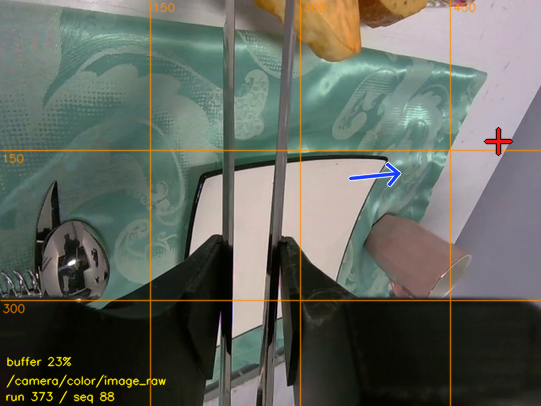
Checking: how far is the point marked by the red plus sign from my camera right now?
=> 0.563 m.
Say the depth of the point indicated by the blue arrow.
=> 0.417 m.
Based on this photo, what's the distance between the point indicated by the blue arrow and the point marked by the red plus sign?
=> 0.284 m.
